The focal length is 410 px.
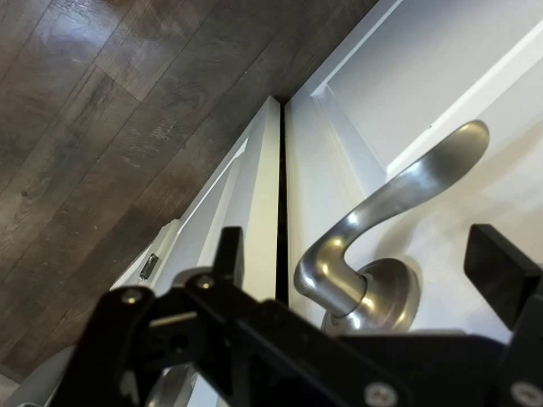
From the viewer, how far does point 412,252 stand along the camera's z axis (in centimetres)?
23.8

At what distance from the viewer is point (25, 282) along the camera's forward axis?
1352 millimetres

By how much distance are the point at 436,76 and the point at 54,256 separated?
4.177 ft

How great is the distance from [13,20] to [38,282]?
780mm

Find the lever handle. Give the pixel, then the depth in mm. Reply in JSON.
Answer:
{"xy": [391, 195], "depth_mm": 202}

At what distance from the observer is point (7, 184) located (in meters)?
1.223

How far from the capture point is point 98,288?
1.354 m

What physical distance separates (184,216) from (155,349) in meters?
1.089

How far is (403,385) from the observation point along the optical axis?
0.072 metres

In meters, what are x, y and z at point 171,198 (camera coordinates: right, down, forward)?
(-0.295, -0.016, 1.230)

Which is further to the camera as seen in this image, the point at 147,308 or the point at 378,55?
the point at 378,55

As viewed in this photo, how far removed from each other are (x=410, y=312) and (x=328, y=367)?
139 mm

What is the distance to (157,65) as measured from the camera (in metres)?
1.085

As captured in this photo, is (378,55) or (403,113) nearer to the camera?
(403,113)

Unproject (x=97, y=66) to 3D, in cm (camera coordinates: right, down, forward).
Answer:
(-45.2, -35.6, 109.2)

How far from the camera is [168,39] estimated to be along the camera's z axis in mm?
1060

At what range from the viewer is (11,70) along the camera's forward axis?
1.100m

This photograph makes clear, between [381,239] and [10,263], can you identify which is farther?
[10,263]
